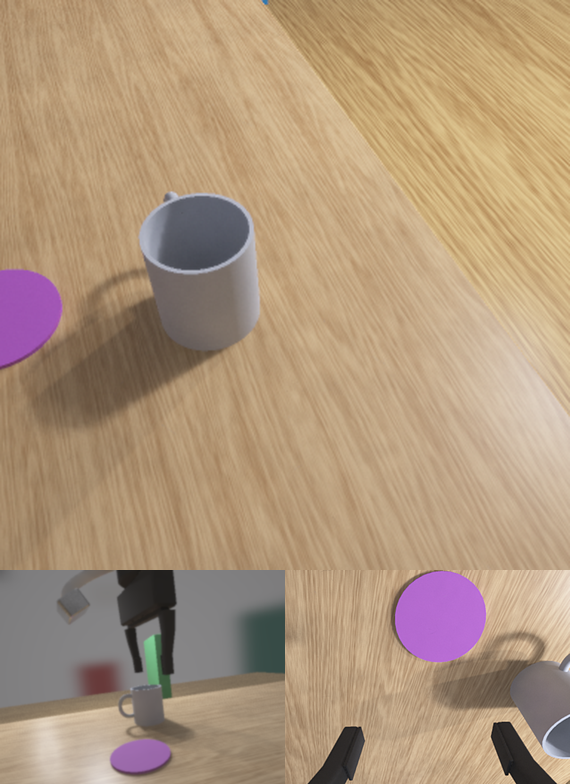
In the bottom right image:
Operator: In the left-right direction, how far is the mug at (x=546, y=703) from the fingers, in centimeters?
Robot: It comes to 12.7 centimeters to the right.
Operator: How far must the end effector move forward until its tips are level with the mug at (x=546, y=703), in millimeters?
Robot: Close to 74 millimeters.
